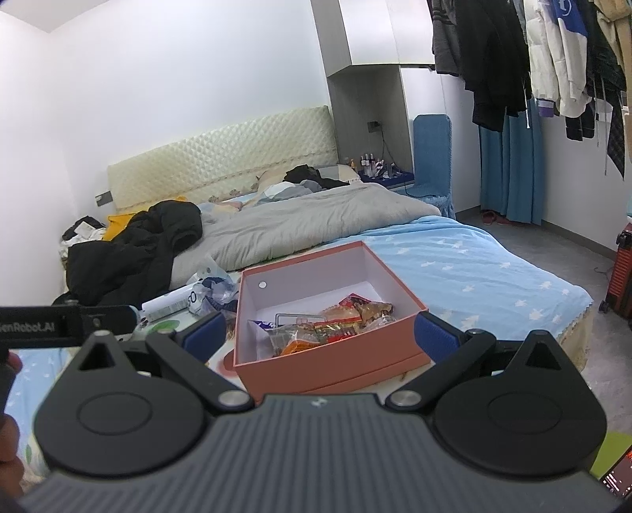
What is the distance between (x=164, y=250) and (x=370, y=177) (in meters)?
1.589

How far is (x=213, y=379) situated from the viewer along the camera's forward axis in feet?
0.204

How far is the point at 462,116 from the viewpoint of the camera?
197.2cm

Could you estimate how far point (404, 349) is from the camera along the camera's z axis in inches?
16.69

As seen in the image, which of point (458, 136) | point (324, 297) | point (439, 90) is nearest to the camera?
point (324, 297)

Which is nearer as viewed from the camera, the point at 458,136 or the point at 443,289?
the point at 443,289

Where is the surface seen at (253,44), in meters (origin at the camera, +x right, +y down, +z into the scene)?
(-0.531, -1.559, 1.852)

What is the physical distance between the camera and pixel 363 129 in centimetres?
223.7

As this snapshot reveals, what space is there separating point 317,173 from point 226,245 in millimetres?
1023

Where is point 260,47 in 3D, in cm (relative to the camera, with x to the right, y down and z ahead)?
(-47.9, -154.0, 187.6)

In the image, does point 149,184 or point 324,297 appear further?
point 149,184

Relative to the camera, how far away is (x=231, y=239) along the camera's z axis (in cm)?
98.9

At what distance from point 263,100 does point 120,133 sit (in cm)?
117.7

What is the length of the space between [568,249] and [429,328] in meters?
2.229

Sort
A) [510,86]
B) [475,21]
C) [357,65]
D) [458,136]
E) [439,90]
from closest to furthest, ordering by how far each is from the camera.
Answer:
[475,21] → [510,86] → [357,65] → [439,90] → [458,136]

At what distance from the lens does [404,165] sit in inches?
82.73

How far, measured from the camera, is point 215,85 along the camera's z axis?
1.889 metres

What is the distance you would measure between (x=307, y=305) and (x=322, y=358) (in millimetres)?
313

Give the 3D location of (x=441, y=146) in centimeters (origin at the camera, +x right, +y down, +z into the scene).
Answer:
(75.5, -61.6, 166.3)

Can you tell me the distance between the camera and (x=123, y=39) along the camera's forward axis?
1.510 m

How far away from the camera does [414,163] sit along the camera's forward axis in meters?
1.961

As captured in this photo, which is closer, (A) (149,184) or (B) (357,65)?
(B) (357,65)

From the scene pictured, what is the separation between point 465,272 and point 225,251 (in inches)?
29.32
